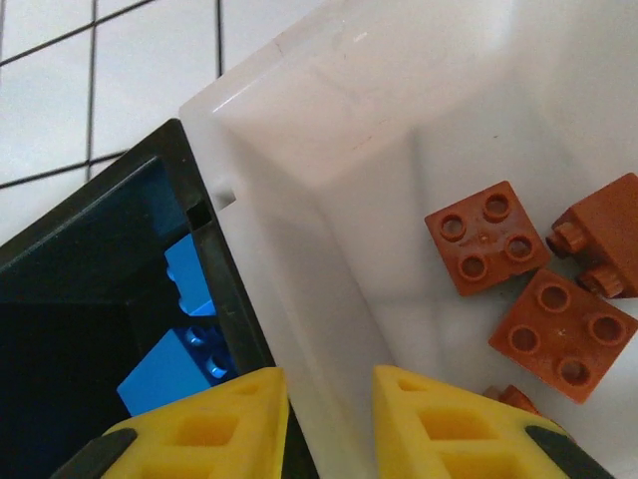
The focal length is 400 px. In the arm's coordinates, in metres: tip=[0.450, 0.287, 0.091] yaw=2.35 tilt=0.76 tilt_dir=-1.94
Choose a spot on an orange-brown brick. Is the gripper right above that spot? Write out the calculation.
Orange-brown brick: at (596, 232)
Spot straight below the gripper: (327, 389)
Gap right in the image ≈ 0.070 m
Gap up in the image ≈ 0.041 m
Image right, in the arm's axes = (cos(yaw), sin(yaw)) = (cos(2.35), sin(2.35)) = (-0.703, 0.711)
Image up, in the arm's axes = (-sin(yaw), cos(yaw)) = (-0.711, -0.703)
Move = gap right * image right + gap up * image up = 0.070 * (-0.703, 0.711) + 0.041 * (-0.711, -0.703) = (-0.078, 0.021) m
New position = tip + move = (0.450, 0.287) + (-0.078, 0.021) = (0.372, 0.308) m
Distance to move = sqrt((-0.078)^2 + 0.021^2) = 0.081 m
Lined up (within 0.02 m)? 0.081 >= 0.02, so no
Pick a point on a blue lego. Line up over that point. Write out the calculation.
Blue lego: at (184, 271)
Spot straight below the gripper: (327, 389)
Gap right in the image ≈ -0.077 m
Gap up in the image ≈ 0.038 m
Image right, in the arm's axes = (cos(yaw), sin(yaw)) = (cos(2.35), sin(2.35)) = (-0.703, 0.711)
Image up, in the arm's axes = (-sin(yaw), cos(yaw)) = (-0.711, -0.703)
Move = gap right * image right + gap up * image up = -0.077 * (-0.703, 0.711) + 0.038 * (-0.711, -0.703) = (0.027, -0.081) m
New position = tip + move = (0.450, 0.287) + (0.027, -0.081) = (0.477, 0.206) m
Distance to move = sqrt(0.027^2 + (-0.081)^2) = 0.085 m
Lined up to begin with (within 0.02 m)? 0.085 >= 0.02, so no
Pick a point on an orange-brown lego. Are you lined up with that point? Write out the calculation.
Orange-brown lego: at (488, 241)
Spot straight below the gripper: (327, 389)
Gap right in the image ≈ 0.040 m
Gap up in the image ≈ 0.042 m
Image right, in the arm's axes = (cos(yaw), sin(yaw)) = (cos(2.35), sin(2.35)) = (-0.703, 0.711)
Image up, in the arm's axes = (-sin(yaw), cos(yaw)) = (-0.711, -0.703)
Move = gap right * image right + gap up * image up = 0.040 * (-0.703, 0.711) + 0.042 * (-0.711, -0.703) = (-0.058, -0.001) m
New position = tip + move = (0.450, 0.287) + (-0.058, -0.001) = (0.392, 0.286) m
Distance to move = sqrt((-0.058)^2 + (-0.001)^2) = 0.058 m
Lined up (within 0.02 m)? 0.058 >= 0.02, so no
